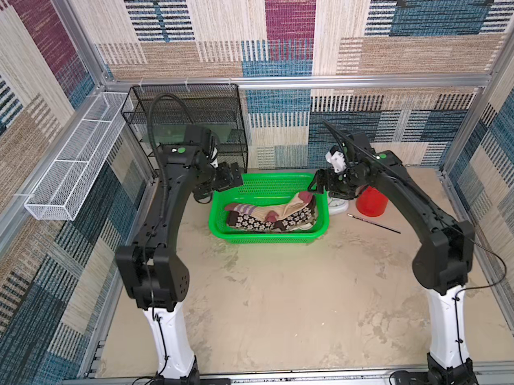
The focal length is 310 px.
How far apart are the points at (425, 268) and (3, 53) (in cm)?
93.4
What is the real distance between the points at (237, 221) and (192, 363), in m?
0.460
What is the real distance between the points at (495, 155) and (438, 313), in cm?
63.2
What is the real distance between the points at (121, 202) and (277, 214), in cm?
54.2
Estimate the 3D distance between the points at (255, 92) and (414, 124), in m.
0.576
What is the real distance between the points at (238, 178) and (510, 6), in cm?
85.1
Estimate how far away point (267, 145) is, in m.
1.185
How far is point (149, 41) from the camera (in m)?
0.863
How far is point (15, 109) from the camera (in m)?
0.654
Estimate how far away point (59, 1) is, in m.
0.759
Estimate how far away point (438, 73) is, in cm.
95.9
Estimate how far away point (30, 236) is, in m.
0.686
